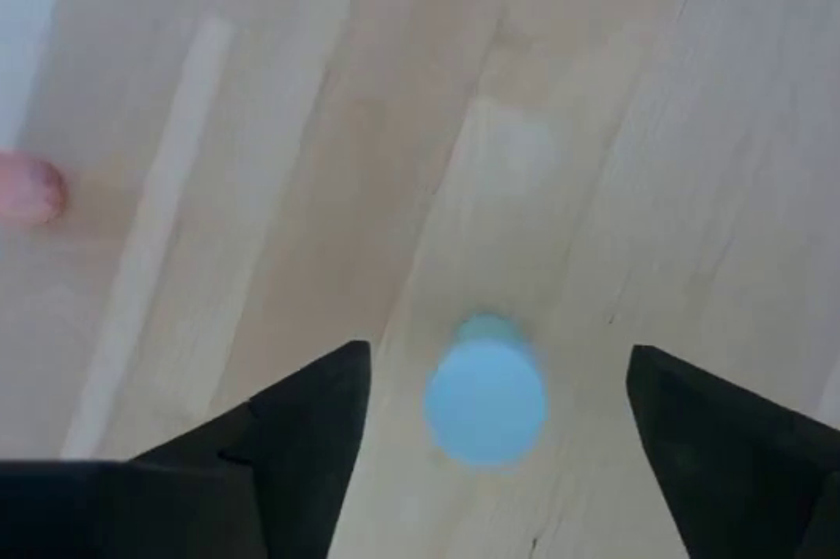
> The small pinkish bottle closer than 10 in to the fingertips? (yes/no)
yes
